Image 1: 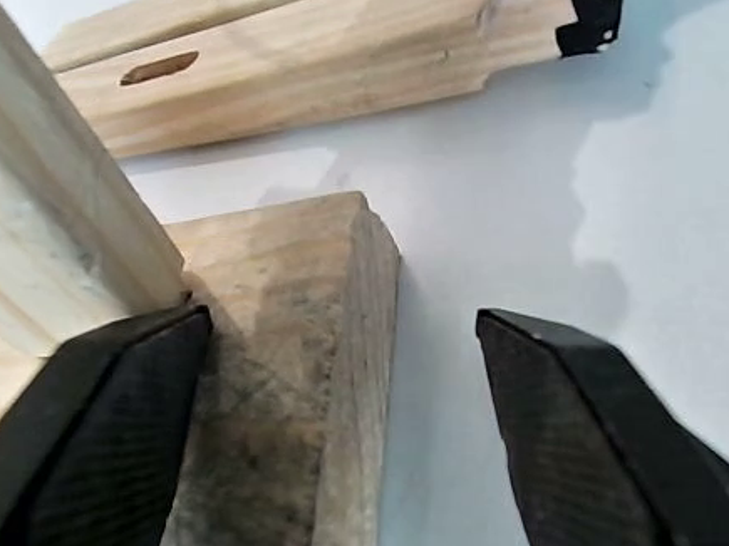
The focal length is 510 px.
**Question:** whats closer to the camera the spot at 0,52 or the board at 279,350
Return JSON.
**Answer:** {"result": "spot at 0,52"}

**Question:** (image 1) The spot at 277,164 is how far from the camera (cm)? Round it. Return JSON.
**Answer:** {"result_cm": 18}

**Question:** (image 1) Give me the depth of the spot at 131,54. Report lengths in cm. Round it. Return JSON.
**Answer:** {"result_cm": 20}

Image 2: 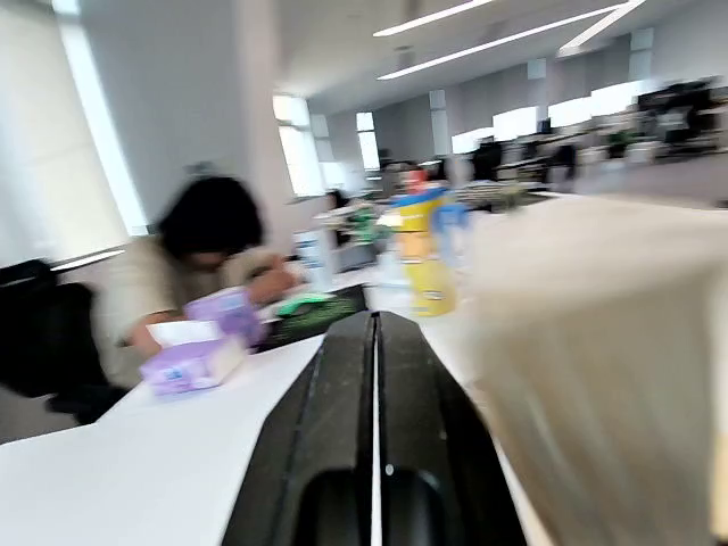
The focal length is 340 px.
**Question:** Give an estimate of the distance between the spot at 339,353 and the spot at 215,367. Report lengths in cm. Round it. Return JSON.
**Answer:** {"result_cm": 56}

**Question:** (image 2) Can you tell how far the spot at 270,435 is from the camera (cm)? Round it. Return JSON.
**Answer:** {"result_cm": 6}

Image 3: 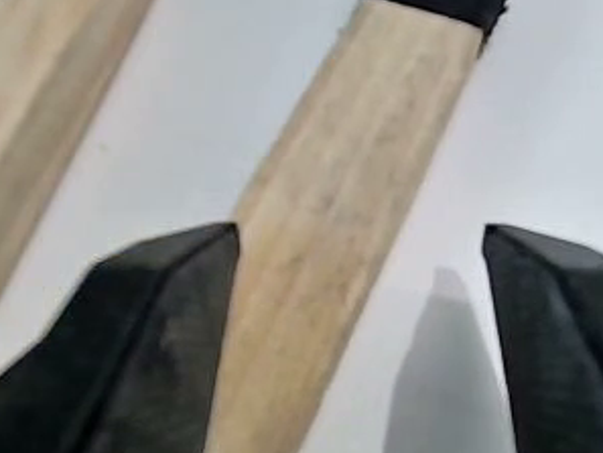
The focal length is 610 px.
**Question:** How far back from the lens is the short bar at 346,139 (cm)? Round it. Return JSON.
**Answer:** {"result_cm": 11}

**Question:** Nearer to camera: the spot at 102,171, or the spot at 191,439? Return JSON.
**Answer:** {"result": "spot at 191,439"}

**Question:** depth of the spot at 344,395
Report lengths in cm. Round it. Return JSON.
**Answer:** {"result_cm": 10}

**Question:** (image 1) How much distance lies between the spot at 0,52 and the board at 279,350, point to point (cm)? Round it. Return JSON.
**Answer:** {"result_cm": 6}

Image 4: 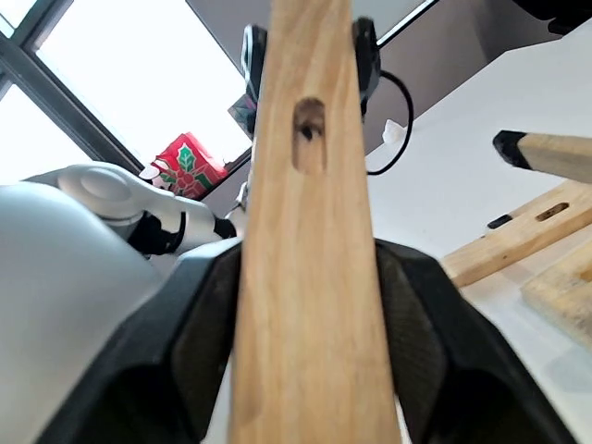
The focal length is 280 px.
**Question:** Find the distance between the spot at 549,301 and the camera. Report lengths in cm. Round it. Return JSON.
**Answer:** {"result_cm": 21}

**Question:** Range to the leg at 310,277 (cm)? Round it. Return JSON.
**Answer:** {"result_cm": 8}

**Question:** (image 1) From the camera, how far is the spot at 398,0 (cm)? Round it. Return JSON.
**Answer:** {"result_cm": 15}

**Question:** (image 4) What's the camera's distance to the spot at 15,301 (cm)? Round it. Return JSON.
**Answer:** {"result_cm": 17}

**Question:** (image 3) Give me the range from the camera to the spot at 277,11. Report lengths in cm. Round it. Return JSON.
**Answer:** {"result_cm": 13}

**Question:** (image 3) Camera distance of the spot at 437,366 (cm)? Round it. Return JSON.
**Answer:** {"result_cm": 10}

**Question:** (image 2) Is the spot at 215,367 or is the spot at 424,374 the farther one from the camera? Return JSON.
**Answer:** {"result": "spot at 215,367"}

